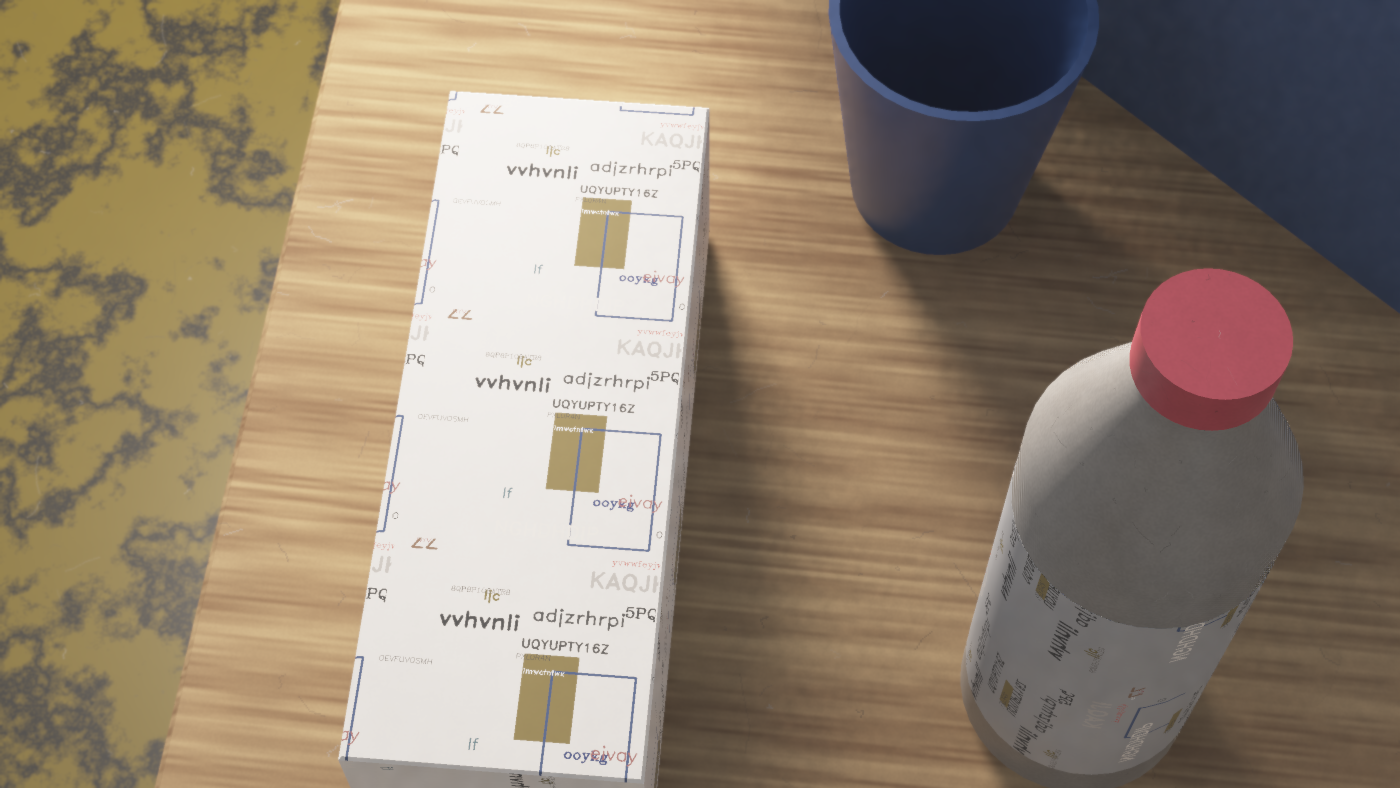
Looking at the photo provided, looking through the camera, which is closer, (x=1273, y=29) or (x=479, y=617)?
(x=479, y=617)

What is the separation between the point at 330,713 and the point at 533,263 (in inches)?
5.31

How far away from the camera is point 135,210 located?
139.5 centimetres

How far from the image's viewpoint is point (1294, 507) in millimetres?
474

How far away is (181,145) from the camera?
4.656ft

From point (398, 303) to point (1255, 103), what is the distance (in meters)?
0.261

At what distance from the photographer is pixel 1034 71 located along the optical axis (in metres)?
0.647

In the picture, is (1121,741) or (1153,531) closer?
(1153,531)

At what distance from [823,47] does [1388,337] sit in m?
0.198

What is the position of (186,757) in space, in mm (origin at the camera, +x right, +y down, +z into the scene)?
(-139, 98, 590)

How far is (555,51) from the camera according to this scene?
70.4 centimetres

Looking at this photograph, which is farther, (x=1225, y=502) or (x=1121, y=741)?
(x=1121, y=741)

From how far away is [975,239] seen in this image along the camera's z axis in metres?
0.661

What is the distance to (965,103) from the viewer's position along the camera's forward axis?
679 millimetres

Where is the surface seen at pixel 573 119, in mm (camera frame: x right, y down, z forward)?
(-35, -77, 610)

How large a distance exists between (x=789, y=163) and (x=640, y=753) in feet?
0.753

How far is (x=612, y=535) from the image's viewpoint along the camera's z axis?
54.9 cm
